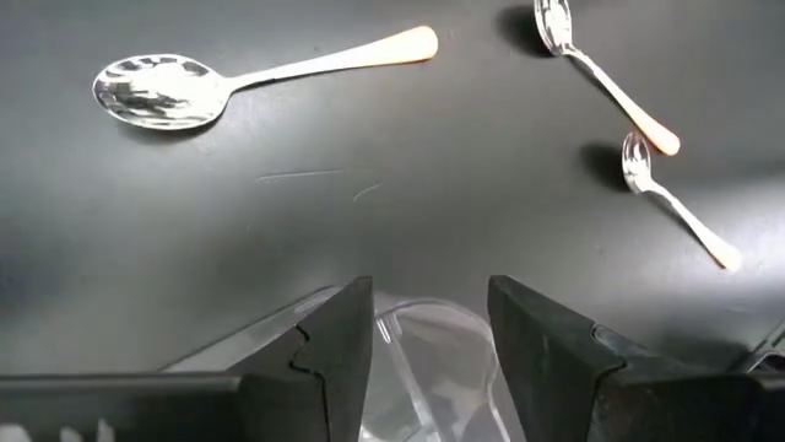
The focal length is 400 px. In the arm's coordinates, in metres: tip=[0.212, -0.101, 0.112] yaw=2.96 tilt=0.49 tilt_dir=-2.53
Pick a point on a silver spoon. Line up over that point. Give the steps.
Silver spoon: at (635, 160)
Where the gripper would land: (338, 258)
Gap right in the picture ≈ 0.203 m
Gap up in the picture ≈ 0.063 m
Picture right, in the arm's axes = (cos(yaw), sin(yaw)) = (cos(2.96), sin(2.96)) = (-0.984, 0.181)
Picture up, in the arm's axes = (-sin(yaw), cos(yaw)) = (-0.181, -0.984)
Move = gap right * picture right + gap up * picture up = 0.203 * (-0.984, 0.181) + 0.063 * (-0.181, -0.984) = (-0.211, -0.025) m
Goal = tip + move = (0.212, -0.101) + (-0.211, -0.025) = (0.001, -0.126) m
Distance to move = sqrt((-0.211)^2 + (-0.025)^2) = 0.212 m
Lined up already (within 0.02 m)? 0.212 >= 0.02, so no
